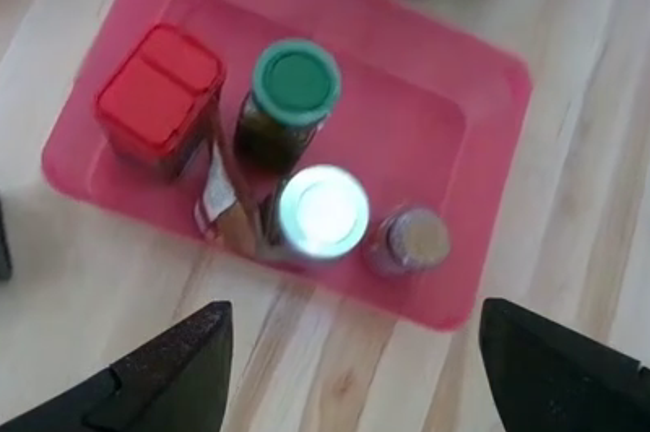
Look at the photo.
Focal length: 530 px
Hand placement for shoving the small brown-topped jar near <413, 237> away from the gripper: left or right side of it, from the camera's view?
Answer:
left
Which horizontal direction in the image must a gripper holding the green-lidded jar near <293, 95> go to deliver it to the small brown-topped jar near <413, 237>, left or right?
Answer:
right
